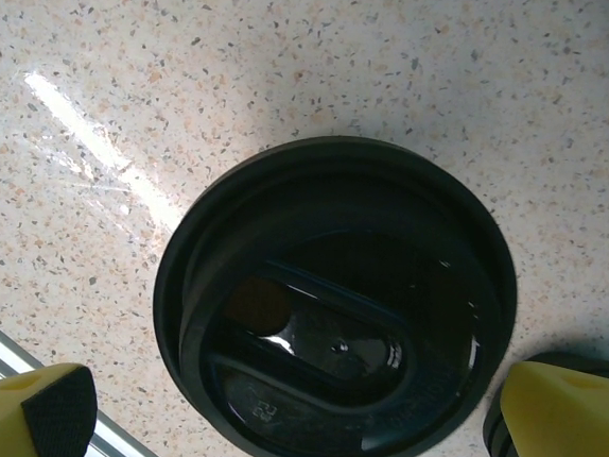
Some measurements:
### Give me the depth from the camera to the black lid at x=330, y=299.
8.6 centimeters

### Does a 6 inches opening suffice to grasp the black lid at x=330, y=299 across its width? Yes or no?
yes

